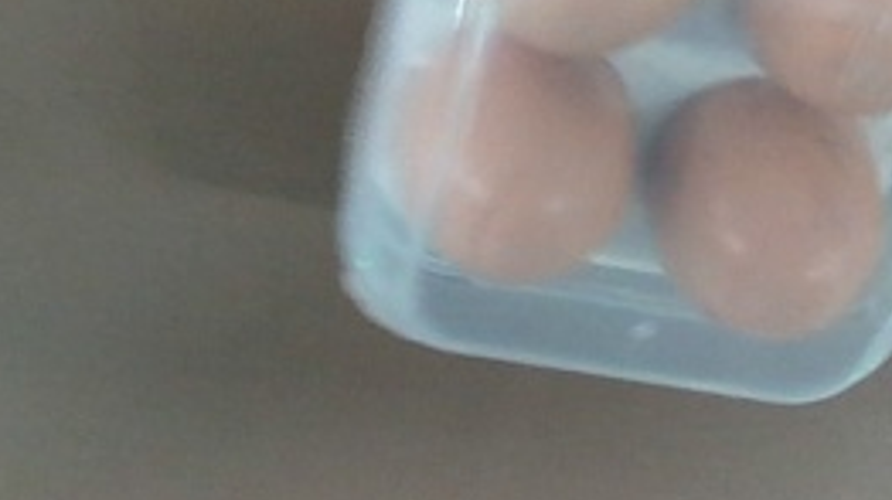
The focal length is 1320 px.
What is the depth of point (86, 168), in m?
0.27
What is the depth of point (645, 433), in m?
0.33
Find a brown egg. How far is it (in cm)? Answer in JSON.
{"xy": [767, 205], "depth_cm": 21.8}
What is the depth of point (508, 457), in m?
0.33
